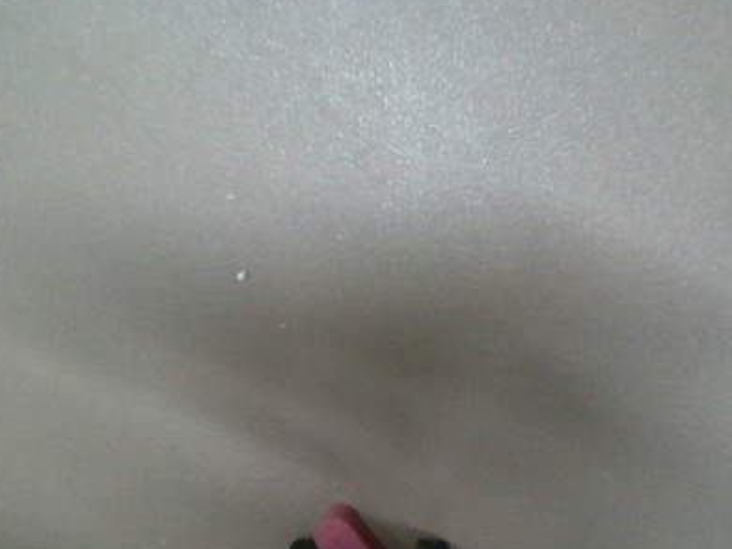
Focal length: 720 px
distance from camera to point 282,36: 15 centimeters
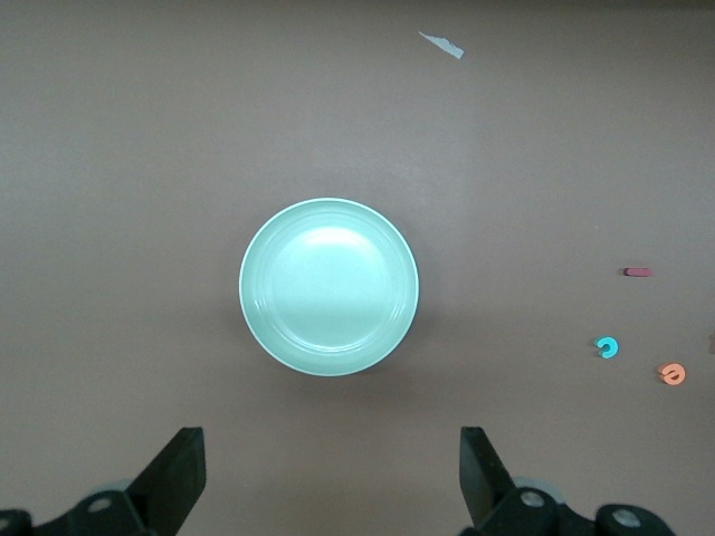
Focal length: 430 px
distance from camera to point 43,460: 52 centimeters
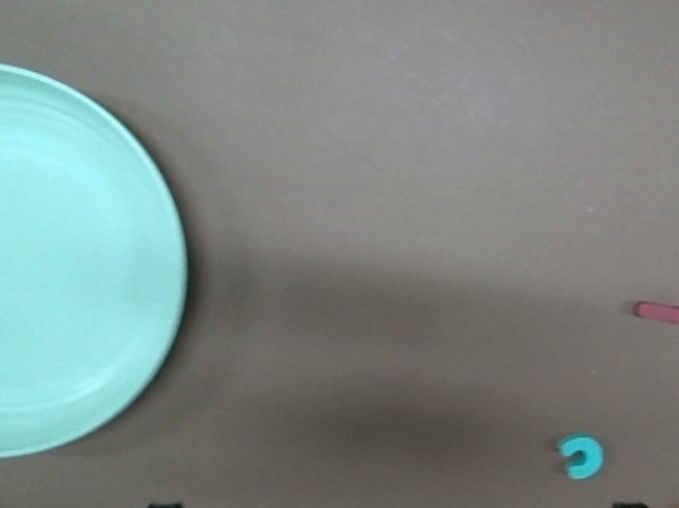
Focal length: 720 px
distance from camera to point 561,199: 38 centimeters
